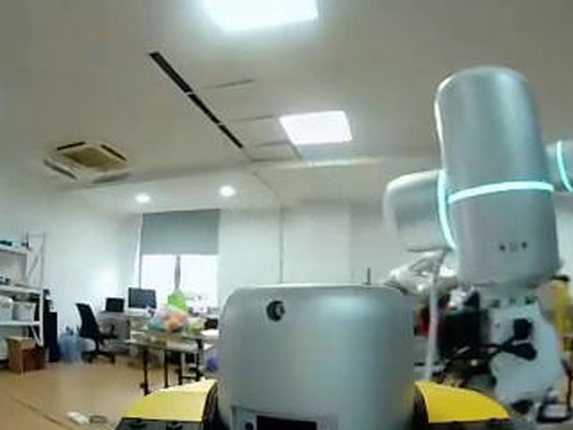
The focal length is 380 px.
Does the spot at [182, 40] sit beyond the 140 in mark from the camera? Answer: Nope.
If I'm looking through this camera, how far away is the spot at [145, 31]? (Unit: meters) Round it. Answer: 2.13 m.
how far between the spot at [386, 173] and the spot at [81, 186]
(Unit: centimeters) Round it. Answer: 415 cm.
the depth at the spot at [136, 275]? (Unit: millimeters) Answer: 5742 mm.
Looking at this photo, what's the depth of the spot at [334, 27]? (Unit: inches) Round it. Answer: 85 in.
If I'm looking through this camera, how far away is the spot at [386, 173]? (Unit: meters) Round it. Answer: 4.46 m.
